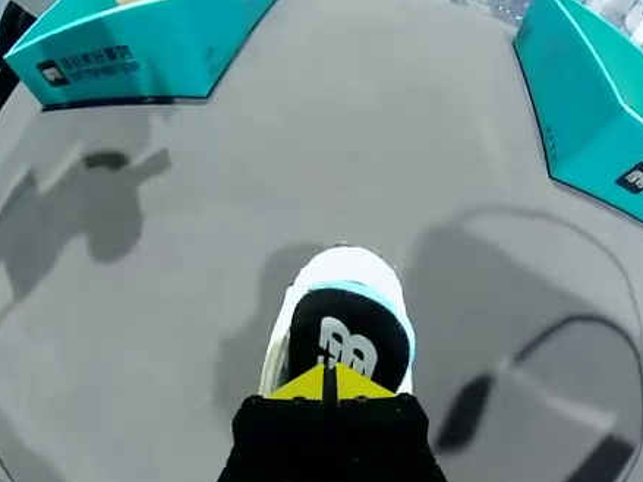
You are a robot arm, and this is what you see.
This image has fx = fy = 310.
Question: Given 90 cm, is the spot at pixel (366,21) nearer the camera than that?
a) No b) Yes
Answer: b

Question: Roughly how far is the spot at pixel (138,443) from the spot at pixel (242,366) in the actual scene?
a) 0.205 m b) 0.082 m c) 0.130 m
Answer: c

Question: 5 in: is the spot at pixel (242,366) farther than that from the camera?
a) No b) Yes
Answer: b

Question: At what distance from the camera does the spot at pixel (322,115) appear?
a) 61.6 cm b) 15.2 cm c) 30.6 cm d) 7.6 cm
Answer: c

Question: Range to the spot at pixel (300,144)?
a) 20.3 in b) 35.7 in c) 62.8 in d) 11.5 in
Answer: d

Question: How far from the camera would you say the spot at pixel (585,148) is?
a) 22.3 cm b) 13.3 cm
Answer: a

